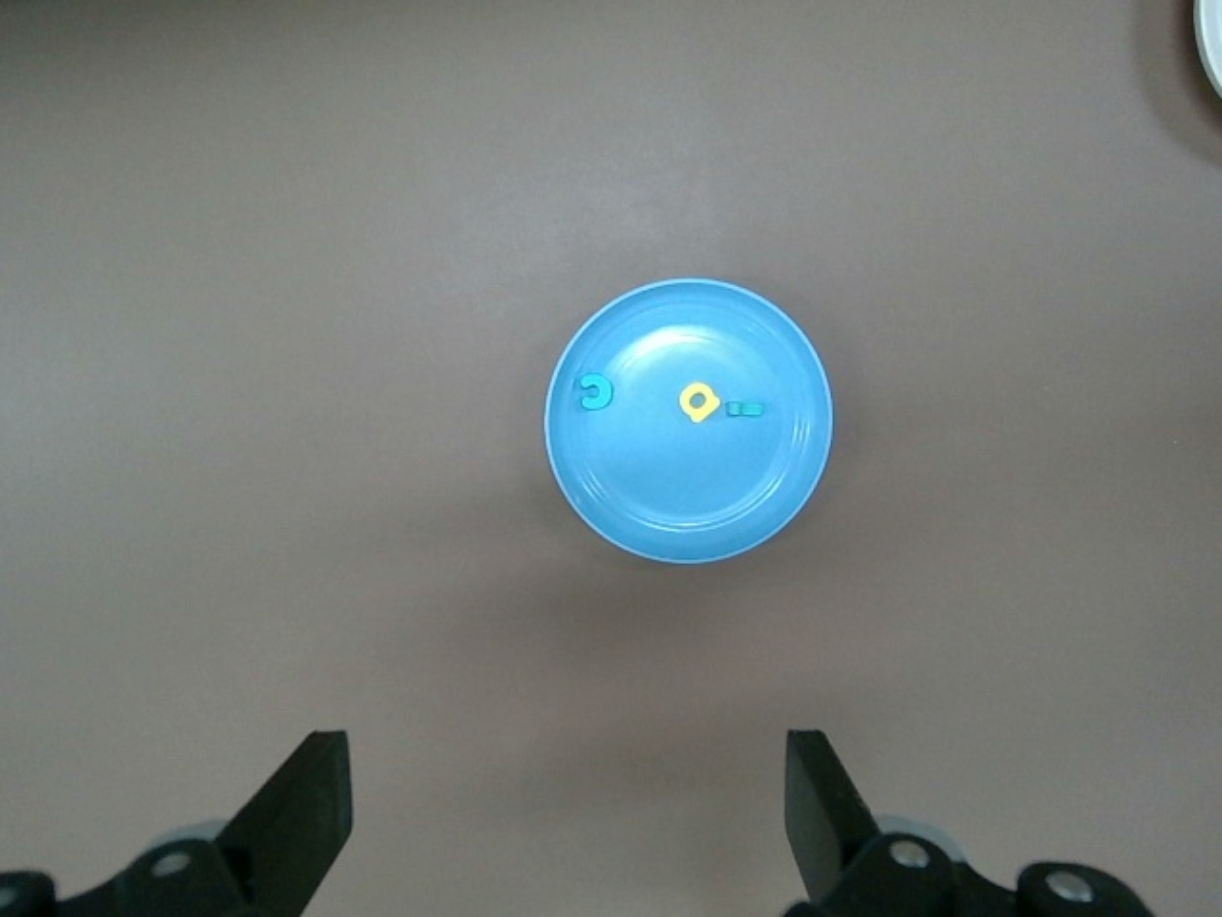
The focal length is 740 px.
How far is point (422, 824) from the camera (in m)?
0.595
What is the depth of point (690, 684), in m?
0.570
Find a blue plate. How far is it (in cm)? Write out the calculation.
Location: (690, 396)
Edges: (587, 522), (790, 320)
Size in pixels = √((790 − 587)² + (522 − 320)²) = 286 px
Physical size ≈ 19.7 cm
Distance = focal length × physical size / size in pixels = 740 × 19.7 / 286 = 51.0 cm
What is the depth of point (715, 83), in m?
0.492
